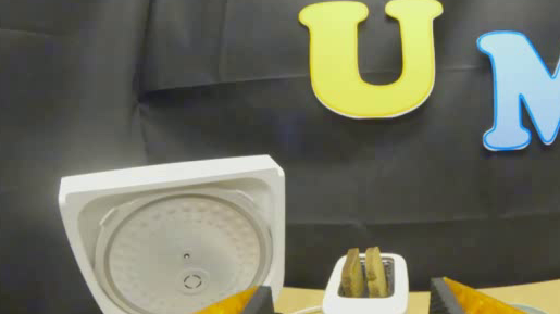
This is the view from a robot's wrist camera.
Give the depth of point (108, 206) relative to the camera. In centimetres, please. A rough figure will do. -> Point (108, 206) sits about 31 cm away.
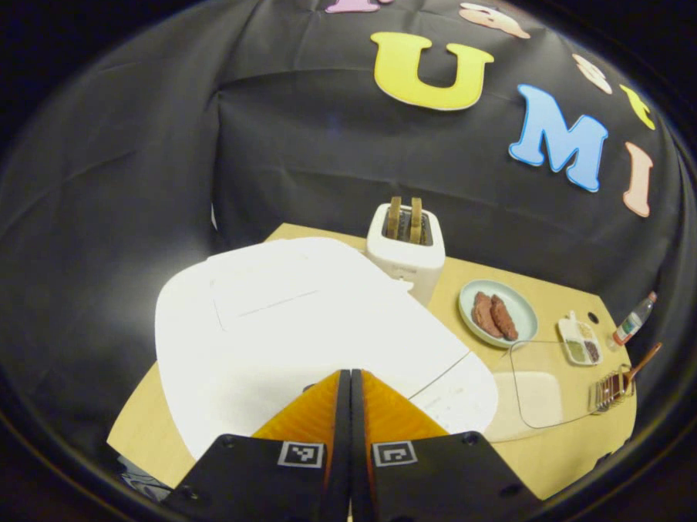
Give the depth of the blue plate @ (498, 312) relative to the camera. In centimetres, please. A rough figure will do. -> The blue plate @ (498, 312) sits about 48 cm away.
